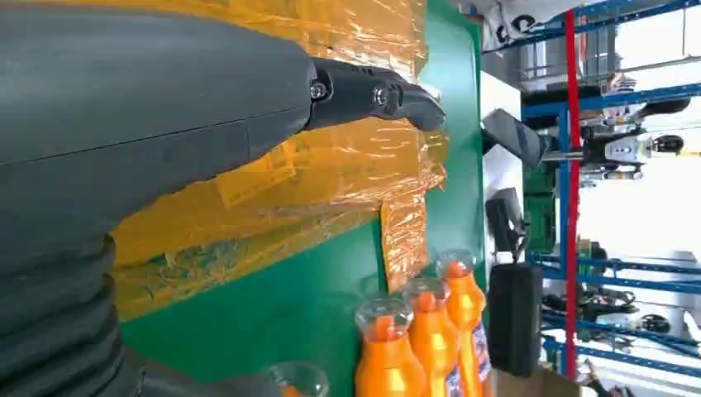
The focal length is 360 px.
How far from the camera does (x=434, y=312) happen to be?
44.6 cm

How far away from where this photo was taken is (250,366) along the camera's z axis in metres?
0.28

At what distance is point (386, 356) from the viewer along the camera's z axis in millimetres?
362

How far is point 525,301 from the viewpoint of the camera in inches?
32.21

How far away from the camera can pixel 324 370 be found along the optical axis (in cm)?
35.3

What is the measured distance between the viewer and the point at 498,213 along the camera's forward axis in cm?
83.3

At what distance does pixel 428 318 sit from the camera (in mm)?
444
